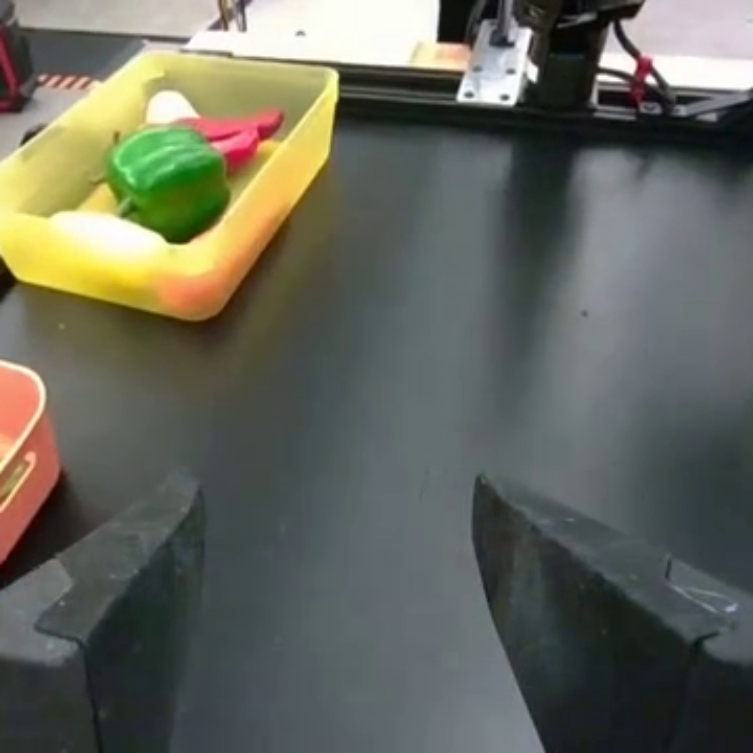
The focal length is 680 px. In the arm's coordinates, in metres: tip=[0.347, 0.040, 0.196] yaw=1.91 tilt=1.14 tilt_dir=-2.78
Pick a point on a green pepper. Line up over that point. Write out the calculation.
Green pepper: at (164, 166)
Spot straight below the gripper: below the image
Offset right in the image: about -0.097 m
Offset up in the image: about 0.360 m
Image right, in the arm's axes = (cos(yaw), sin(yaw)) = (cos(1.91), sin(1.91)) = (-0.333, 0.943)
Image up, in the arm's axes = (-sin(yaw), cos(yaw)) = (-0.943, -0.333)
Move = offset right * image right + offset up * image up = -0.097 * (-0.333, 0.943) + 0.360 * (-0.943, -0.333) = (-0.307, -0.211) m
Target = tip + move = (0.347, 0.040) + (-0.307, -0.211) = (0.040, -0.171) m
Distance to move = sqrt((-0.307)^2 + (-0.211)^2) = 0.373 m
Lined up before the move (within 0.02 m)? 0.373 >= 0.02, so no
